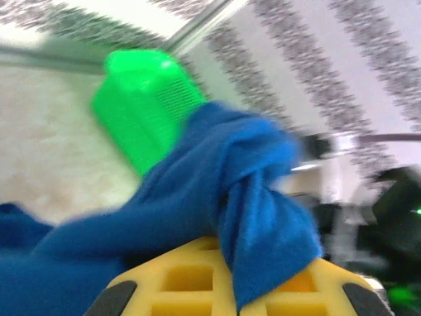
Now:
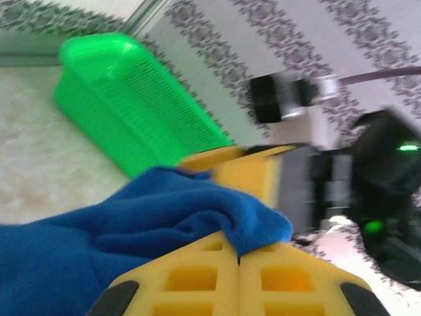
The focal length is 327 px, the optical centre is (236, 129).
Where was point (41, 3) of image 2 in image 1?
[95, 15]
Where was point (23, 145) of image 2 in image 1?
[57, 144]
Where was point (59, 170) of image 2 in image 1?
[85, 174]
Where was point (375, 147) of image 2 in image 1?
moved
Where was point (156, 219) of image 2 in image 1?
on the gripper
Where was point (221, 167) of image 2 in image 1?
moved
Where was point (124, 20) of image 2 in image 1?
[165, 39]
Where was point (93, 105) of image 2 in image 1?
[128, 116]
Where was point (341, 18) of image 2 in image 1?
[376, 63]
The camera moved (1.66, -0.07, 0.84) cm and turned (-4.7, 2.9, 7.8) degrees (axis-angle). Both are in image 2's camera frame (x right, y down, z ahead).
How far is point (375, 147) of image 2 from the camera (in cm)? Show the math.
Same point in image 1: it moved, so can't triangulate
Depth by eye ≈ 28.0 cm
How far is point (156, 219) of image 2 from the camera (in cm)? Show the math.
Same point in image 1: it moves with the camera, so can't triangulate
Depth by eye ≈ 10.4 cm
